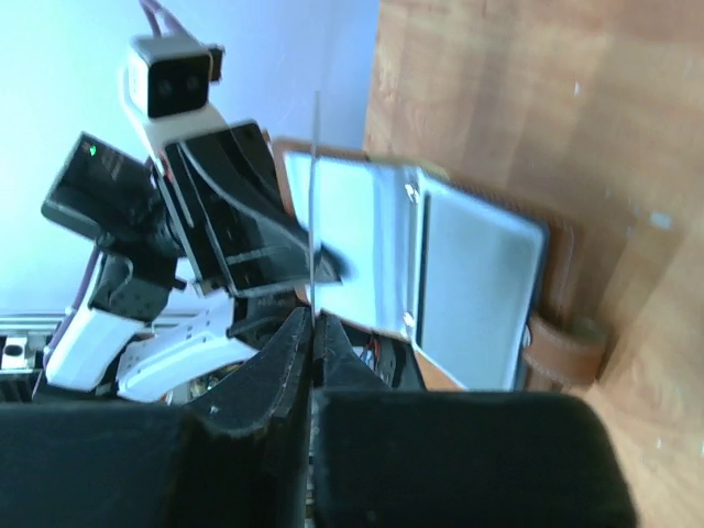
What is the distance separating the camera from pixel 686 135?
0.139 metres

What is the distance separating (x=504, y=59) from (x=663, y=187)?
134mm

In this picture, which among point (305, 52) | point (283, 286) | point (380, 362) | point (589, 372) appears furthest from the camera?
point (305, 52)

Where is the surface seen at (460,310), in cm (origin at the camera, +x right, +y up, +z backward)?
(4.6, -2.0, -20.1)

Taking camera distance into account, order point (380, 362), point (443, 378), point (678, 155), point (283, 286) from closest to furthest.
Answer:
1. point (678, 155)
2. point (283, 286)
3. point (443, 378)
4. point (380, 362)

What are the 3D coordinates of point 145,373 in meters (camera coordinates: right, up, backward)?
(-0.225, -0.119, -0.505)

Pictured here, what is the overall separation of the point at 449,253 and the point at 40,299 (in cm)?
86.2

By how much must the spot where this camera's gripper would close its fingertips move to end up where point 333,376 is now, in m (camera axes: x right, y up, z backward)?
(0.008, -0.004, 0.060)

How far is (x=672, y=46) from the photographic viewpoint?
0.144m

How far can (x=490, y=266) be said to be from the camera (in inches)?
7.06

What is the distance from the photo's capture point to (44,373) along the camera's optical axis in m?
0.497

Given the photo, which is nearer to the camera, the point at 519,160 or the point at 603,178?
the point at 603,178

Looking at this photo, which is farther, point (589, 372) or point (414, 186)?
point (414, 186)

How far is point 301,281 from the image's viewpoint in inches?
10.58

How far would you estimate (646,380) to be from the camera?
152mm

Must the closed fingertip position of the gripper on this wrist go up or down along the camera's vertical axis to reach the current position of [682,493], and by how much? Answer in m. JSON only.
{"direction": "down", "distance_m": 0.049}

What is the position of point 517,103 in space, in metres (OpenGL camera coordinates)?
(0.082, 0.079, -0.236)

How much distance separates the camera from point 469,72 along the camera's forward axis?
0.296 metres

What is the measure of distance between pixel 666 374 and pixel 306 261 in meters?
0.169

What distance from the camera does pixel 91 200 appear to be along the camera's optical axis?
1.040ft

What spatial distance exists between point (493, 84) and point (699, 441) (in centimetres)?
19.9

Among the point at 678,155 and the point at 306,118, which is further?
the point at 306,118

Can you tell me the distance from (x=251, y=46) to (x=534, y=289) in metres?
0.588

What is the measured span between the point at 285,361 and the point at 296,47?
62.4 centimetres

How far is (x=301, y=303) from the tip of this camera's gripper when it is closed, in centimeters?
31.3

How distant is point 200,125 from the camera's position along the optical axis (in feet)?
0.970

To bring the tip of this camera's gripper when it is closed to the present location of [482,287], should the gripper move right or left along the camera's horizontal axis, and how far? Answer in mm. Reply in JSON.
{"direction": "right", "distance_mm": 62}
